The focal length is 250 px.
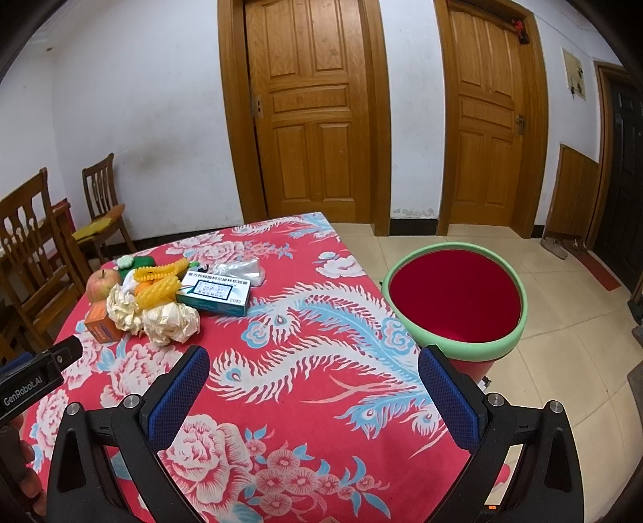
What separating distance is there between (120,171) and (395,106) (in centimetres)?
200.4

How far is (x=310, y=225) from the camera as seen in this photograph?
49.2cm

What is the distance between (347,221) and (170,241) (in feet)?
4.628

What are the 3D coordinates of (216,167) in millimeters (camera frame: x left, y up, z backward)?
(644, 700, -1412)

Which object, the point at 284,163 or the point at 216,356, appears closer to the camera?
the point at 216,356

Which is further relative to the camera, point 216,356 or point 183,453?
point 216,356

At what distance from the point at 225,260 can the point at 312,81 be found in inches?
59.94

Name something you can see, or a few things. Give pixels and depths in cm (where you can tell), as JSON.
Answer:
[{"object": "clear plastic wrapper", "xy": [240, 270]}, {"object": "teal medicine box", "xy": [214, 296], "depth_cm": 27.7}]

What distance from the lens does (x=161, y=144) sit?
1.295m

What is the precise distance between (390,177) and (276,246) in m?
1.226

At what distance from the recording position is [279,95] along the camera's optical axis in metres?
1.352

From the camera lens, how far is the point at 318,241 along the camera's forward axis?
0.429m

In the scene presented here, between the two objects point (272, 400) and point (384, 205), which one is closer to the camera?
point (272, 400)

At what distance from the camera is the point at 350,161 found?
157.1 centimetres

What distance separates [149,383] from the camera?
20.7 cm

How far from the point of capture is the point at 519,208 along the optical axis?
151.1 centimetres

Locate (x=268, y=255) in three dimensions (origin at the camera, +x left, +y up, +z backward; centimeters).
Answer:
(7.9, 3.4, -40.8)

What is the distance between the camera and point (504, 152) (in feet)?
4.412
